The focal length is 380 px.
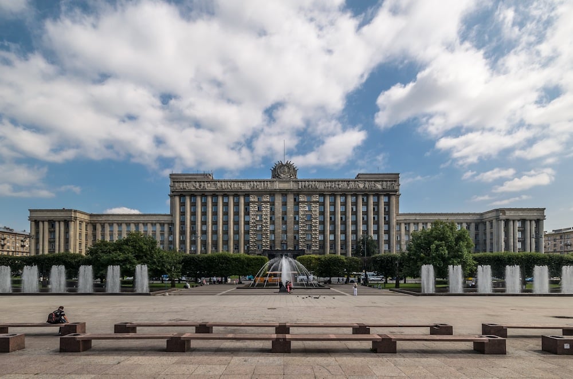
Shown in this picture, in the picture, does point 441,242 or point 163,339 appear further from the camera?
point 441,242

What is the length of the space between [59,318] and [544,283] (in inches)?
1862

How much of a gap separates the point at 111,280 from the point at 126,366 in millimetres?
35833

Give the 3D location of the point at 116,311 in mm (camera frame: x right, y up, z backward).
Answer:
(-9828, -7076, -22234)

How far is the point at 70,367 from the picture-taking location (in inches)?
389

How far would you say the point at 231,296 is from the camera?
3509 centimetres

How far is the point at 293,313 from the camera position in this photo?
21609 millimetres

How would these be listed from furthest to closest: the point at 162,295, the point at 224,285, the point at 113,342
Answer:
the point at 224,285 > the point at 162,295 > the point at 113,342

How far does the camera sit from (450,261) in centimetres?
4309

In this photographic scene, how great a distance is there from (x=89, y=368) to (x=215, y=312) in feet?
39.5

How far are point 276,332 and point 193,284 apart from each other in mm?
46270

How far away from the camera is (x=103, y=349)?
38.8 feet

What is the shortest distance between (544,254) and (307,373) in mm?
63999

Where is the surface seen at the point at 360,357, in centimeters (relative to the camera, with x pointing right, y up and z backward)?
(212, -484, -1106)

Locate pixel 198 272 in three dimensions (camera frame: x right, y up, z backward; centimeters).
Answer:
(-1520, -1441, -6644)

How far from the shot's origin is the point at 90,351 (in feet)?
38.0

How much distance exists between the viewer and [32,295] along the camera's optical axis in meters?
37.4

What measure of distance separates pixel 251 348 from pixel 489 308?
19974 mm

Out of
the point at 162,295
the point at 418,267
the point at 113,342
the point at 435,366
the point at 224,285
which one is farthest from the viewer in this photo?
the point at 224,285

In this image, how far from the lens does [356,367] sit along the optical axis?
33.0 ft

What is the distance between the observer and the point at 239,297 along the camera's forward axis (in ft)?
108

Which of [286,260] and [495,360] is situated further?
[286,260]
